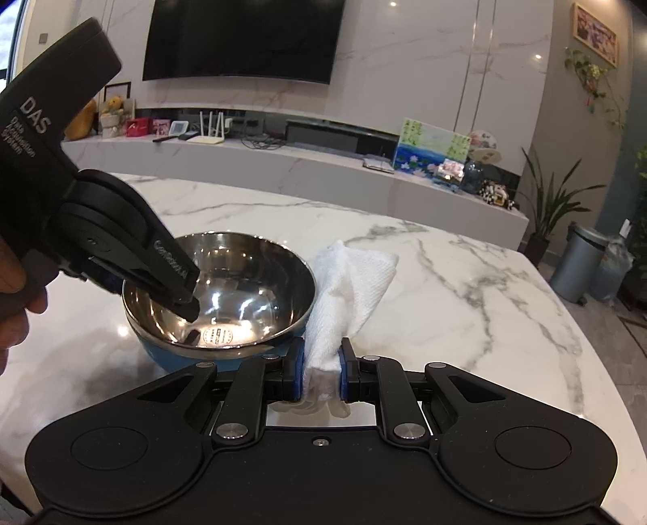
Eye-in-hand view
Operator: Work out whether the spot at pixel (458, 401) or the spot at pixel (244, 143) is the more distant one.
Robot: The spot at pixel (244, 143).
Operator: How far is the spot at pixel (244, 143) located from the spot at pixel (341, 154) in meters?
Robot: 0.54m.
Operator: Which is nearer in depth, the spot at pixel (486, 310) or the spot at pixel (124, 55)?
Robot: The spot at pixel (486, 310).
